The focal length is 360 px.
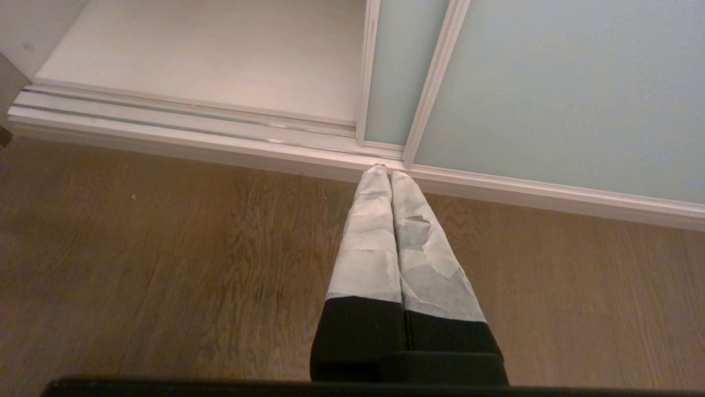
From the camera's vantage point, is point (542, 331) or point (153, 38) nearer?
point (542, 331)

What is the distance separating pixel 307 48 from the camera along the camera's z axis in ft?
2.77

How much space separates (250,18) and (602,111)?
0.79 meters

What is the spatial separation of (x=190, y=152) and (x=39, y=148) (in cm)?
33.9

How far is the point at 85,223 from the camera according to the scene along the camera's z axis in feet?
2.33

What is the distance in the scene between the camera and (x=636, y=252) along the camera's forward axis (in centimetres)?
76.5

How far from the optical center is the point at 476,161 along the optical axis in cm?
68.2

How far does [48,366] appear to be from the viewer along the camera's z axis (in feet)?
1.97

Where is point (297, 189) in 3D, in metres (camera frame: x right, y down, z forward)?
(-0.121, -0.021, 0.772)

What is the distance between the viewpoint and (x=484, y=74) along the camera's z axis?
49.8cm

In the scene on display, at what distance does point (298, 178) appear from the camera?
30.87 inches

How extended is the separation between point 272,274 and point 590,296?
2.111 ft

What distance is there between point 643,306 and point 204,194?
939mm

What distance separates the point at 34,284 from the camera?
655mm

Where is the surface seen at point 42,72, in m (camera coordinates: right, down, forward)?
(-0.680, -0.278, 0.772)

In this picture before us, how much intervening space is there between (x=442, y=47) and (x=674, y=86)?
326 mm

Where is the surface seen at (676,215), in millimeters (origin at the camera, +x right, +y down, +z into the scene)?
(699, 34, 754)

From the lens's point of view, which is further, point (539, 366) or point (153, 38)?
point (153, 38)

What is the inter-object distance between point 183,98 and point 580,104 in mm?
751

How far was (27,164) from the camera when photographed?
0.76m
